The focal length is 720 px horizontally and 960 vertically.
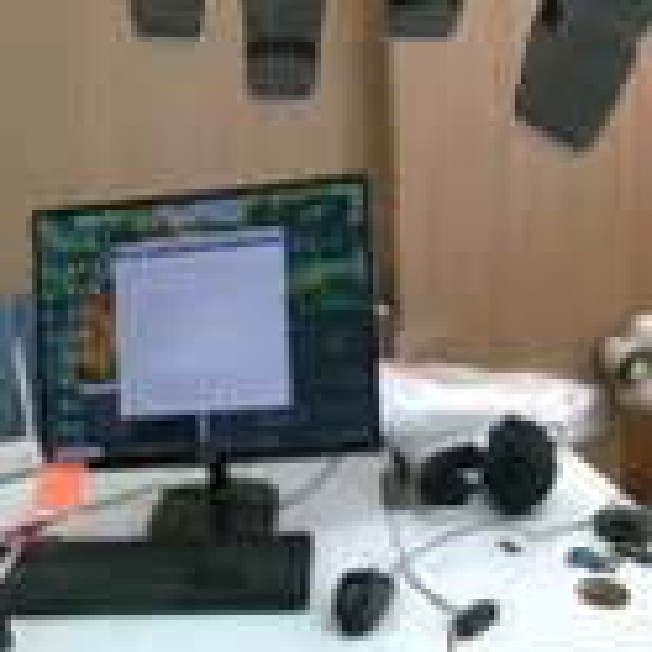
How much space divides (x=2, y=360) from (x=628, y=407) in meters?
2.382

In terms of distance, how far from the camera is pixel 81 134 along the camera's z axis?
2731 millimetres

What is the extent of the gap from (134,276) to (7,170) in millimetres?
1868

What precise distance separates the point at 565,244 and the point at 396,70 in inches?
31.78

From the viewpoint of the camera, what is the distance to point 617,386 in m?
2.765

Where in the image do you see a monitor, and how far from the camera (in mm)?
(207, 339), 1141 mm

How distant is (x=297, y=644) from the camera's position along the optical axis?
0.881m

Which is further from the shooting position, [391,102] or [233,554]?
[391,102]

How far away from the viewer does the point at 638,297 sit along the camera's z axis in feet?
9.898

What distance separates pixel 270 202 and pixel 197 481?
41.6 centimetres

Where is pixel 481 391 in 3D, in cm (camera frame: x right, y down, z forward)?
(25.7, 8.2, 125.5)

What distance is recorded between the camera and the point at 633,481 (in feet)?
10.311

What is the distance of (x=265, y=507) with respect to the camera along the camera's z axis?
1.172m

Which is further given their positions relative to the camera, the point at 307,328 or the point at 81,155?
the point at 81,155

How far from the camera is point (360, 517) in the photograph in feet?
3.803

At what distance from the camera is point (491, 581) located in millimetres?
984

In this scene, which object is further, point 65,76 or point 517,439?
point 65,76

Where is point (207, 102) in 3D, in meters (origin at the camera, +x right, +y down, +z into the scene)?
(-0.467, -0.662, 2.781)
